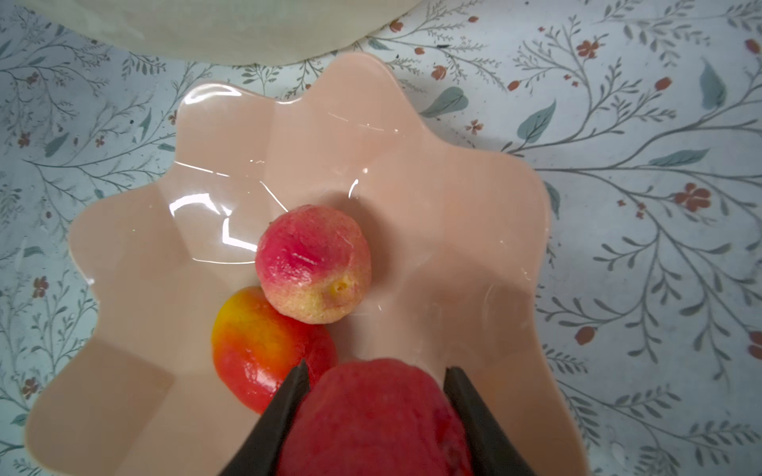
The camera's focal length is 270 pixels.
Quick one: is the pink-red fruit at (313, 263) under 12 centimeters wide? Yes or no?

yes

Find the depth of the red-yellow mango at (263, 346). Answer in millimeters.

Maybe 136 millimeters.

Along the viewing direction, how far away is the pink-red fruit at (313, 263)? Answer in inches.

5 inches.

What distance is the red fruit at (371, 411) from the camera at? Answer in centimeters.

Somewhere near 6 centimeters.

